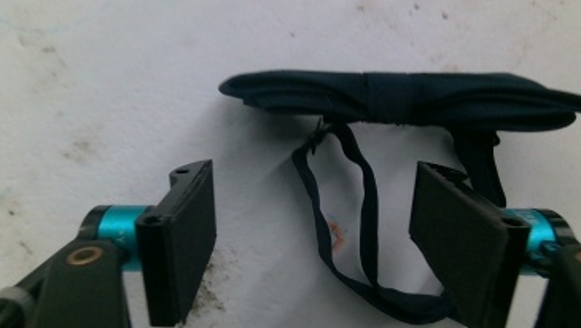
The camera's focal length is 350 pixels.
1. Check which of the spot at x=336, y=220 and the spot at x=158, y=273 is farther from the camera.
the spot at x=336, y=220
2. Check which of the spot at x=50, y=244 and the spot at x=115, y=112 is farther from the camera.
the spot at x=115, y=112
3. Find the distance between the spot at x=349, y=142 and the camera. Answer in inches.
5.6 inches
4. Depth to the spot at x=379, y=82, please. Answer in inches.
5.0 inches
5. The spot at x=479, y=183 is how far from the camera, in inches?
5.4 inches
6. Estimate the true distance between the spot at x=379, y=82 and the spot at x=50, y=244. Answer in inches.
5.3 inches
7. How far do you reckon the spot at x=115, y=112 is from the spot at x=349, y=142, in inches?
3.9 inches
